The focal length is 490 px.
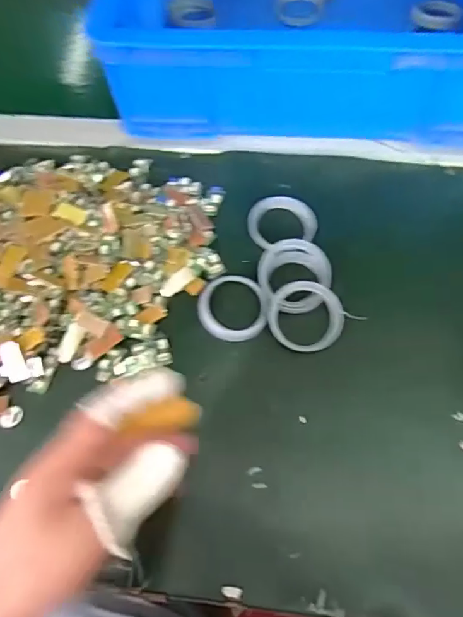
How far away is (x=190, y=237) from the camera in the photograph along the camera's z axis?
46.5 cm

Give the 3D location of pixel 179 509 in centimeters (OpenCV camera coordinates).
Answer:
(-3.8, 14.6, 35.9)

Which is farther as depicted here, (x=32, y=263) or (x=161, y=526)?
(x=32, y=263)

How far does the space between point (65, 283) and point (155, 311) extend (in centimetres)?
8.4

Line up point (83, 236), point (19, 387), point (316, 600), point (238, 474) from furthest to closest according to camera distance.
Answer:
point (83, 236) → point (19, 387) → point (238, 474) → point (316, 600)

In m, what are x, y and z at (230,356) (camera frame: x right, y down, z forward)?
(-0.001, 0.040, 0.415)

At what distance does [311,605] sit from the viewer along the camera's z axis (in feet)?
1.074

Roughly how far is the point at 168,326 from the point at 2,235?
18.3 cm

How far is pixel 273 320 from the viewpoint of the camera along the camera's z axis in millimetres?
414

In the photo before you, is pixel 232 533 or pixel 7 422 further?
pixel 7 422

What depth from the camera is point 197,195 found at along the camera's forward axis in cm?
49.8

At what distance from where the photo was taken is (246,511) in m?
0.357

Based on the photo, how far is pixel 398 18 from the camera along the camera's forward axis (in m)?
0.607

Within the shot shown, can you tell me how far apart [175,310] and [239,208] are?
124 mm

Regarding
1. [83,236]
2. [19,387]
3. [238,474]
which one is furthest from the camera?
[83,236]

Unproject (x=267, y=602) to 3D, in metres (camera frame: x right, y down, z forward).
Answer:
(0.024, 0.197, 0.330)

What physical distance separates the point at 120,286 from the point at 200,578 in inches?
9.43

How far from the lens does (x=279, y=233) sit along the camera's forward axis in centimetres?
46.3

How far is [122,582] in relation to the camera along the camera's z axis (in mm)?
330

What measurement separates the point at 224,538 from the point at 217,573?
0.022 meters

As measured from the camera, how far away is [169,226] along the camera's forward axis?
46.1 centimetres

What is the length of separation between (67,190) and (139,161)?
89 millimetres
